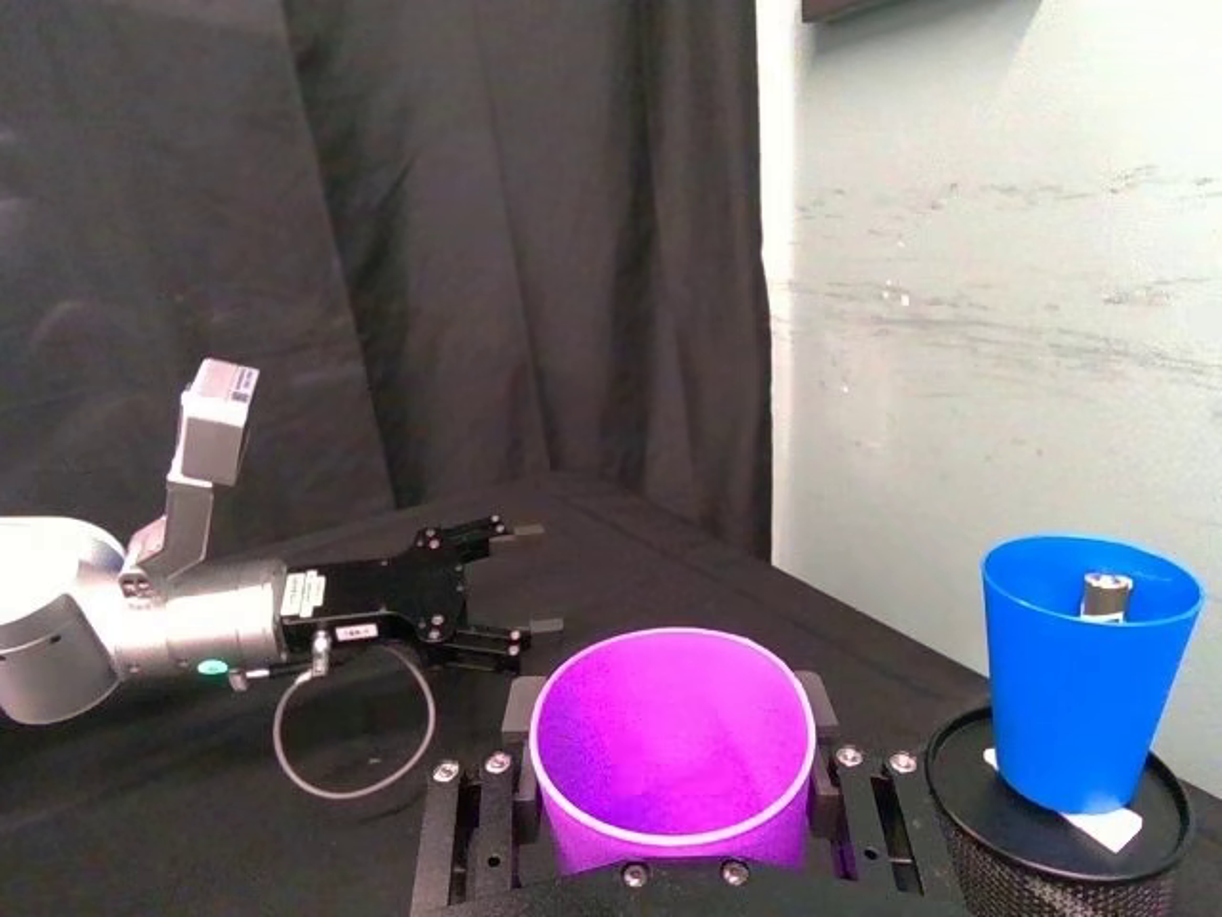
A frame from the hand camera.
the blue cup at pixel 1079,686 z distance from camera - 23.4 centimeters
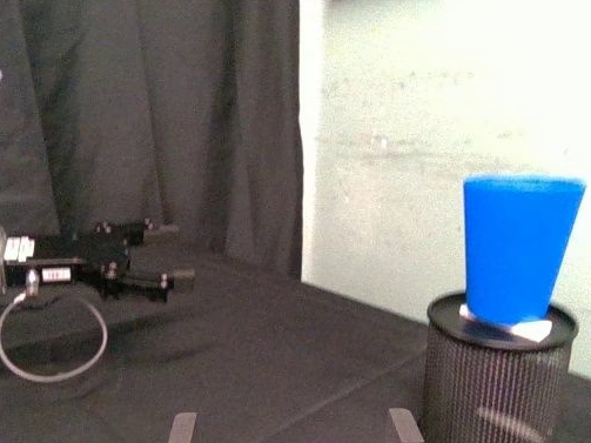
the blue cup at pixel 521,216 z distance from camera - 24.5 centimeters
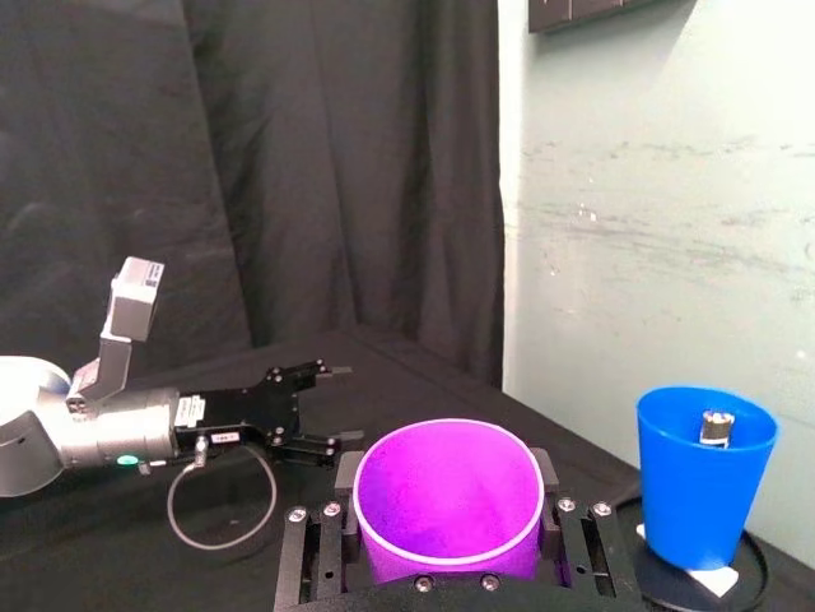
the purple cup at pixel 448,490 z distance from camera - 16.7 centimeters
